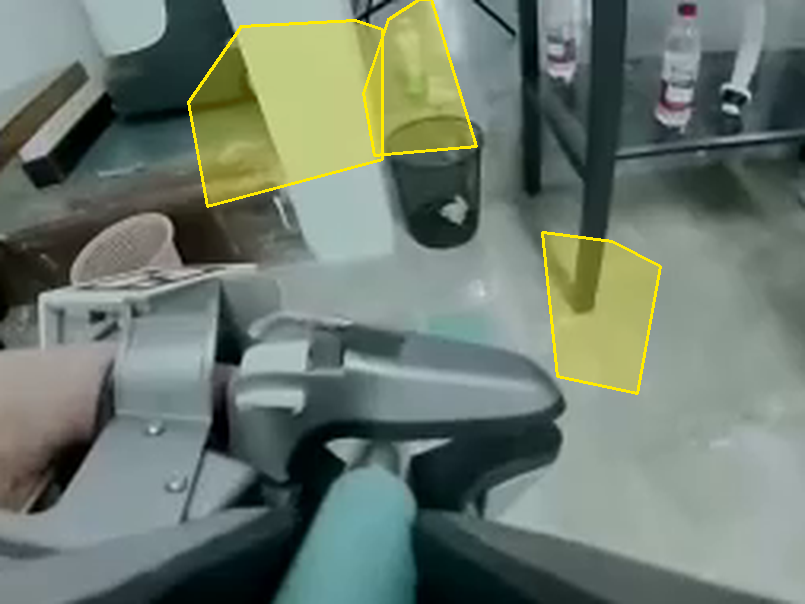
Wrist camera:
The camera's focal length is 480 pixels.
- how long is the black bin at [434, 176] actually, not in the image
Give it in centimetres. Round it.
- roughly 34 cm
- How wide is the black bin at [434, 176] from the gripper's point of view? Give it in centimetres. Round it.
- roughly 21 cm
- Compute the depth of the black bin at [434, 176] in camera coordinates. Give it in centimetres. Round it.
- roughly 110 cm
